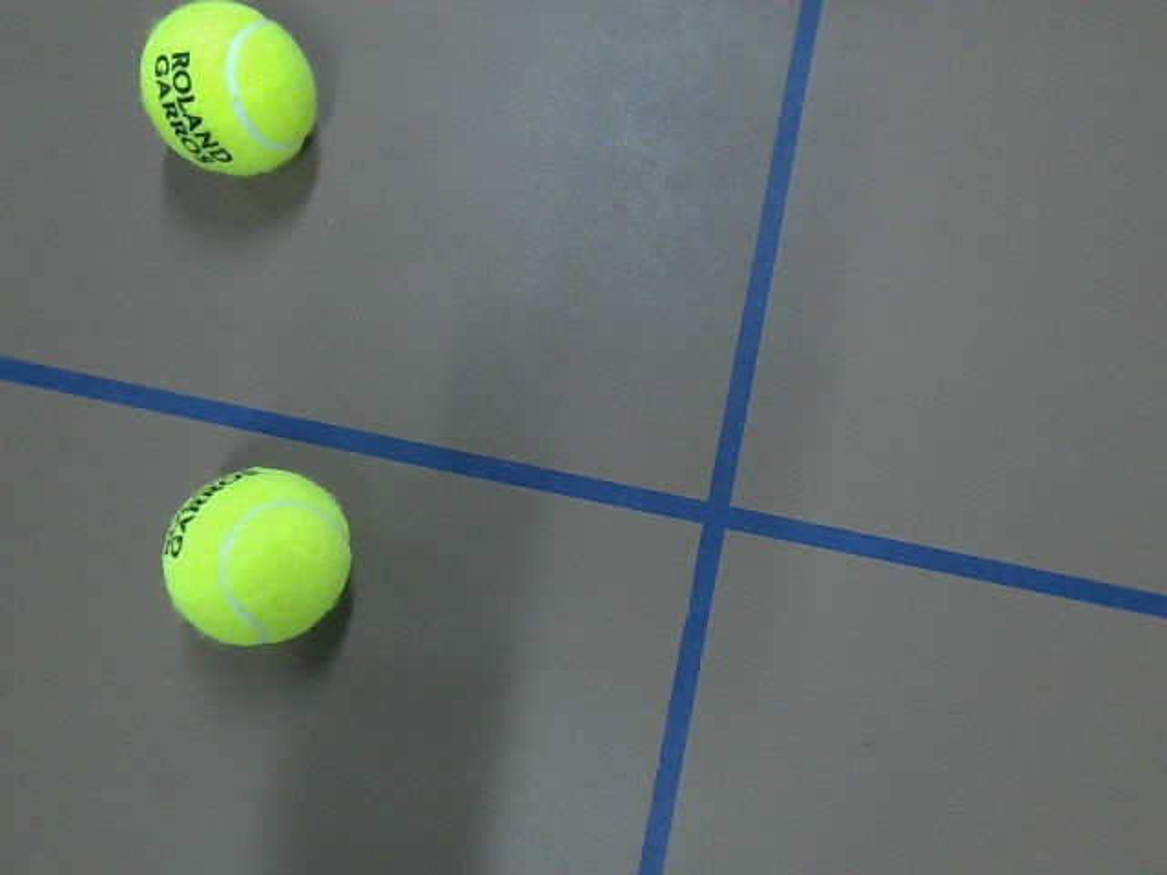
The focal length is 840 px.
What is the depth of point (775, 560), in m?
0.373
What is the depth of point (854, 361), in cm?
38.5
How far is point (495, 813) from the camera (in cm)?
35.6
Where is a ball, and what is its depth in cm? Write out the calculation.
Location: (258, 556)
Edges: (257, 467), (257, 644)
Apparent span = 644 − 467 = 177 px
Physical span ≈ 6.6 cm
Depth = focal length × physical span / apparent span = 840 × 6.6 / 177 = 31.3 cm
